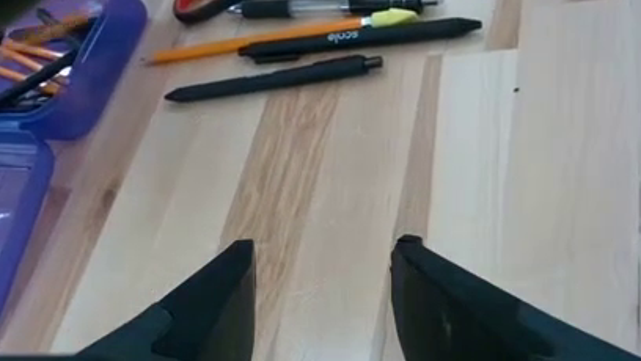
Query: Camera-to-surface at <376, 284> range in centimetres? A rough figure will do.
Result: 22 centimeters
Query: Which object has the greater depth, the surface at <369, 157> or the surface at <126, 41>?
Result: the surface at <126, 41>
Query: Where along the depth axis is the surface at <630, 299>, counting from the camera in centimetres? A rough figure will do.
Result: 19 centimeters
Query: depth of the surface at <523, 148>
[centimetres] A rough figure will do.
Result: 23 centimeters
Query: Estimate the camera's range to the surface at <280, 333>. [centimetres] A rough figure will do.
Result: 23 centimeters
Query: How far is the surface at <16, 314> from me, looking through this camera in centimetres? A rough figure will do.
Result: 29 centimeters
